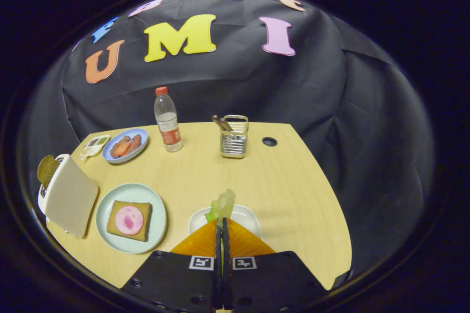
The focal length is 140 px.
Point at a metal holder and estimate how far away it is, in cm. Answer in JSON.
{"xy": [232, 138], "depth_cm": 39.4}
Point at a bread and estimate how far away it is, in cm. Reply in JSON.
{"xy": [145, 207], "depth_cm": 25.7}
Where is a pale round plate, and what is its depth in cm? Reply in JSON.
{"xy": [131, 192], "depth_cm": 29.3}
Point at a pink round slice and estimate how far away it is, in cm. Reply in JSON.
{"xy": [129, 220], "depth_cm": 21.8}
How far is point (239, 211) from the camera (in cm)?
27.8
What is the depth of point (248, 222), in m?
0.257
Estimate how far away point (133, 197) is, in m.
0.285
